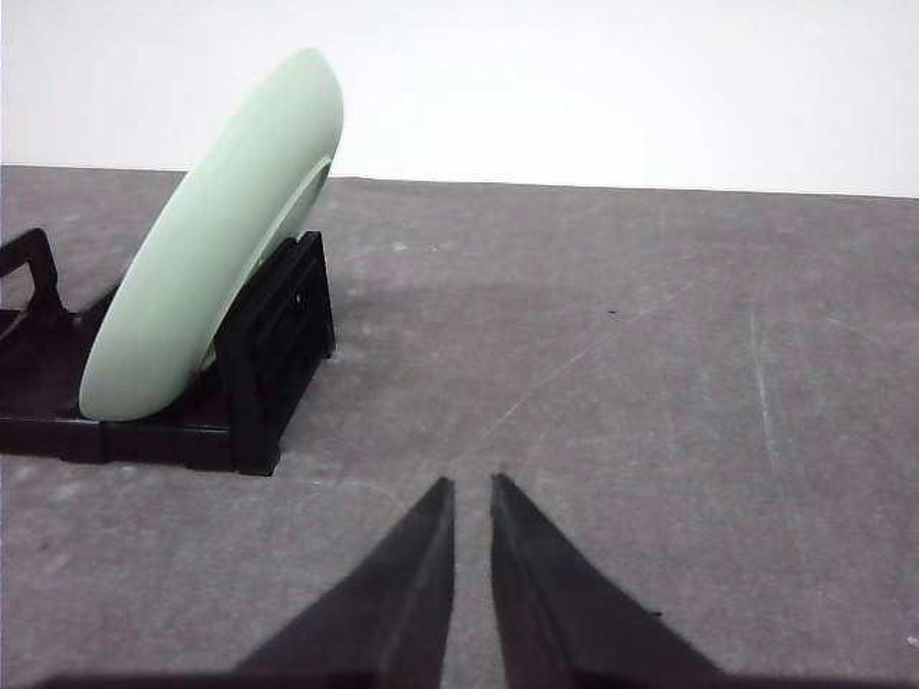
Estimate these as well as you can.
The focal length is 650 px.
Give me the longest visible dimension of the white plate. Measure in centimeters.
17.4

